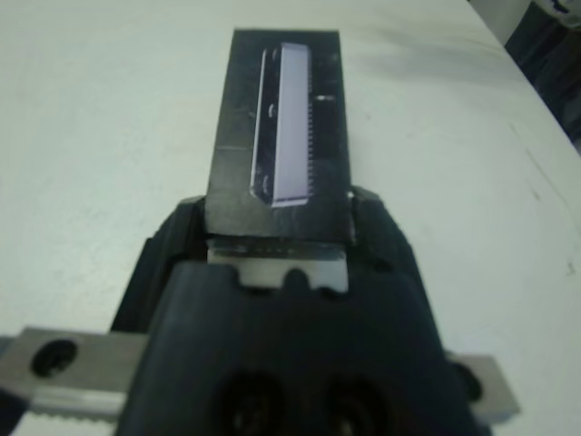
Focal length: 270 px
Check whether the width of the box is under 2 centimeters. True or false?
False

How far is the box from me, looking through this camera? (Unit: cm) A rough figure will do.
~10 centimeters

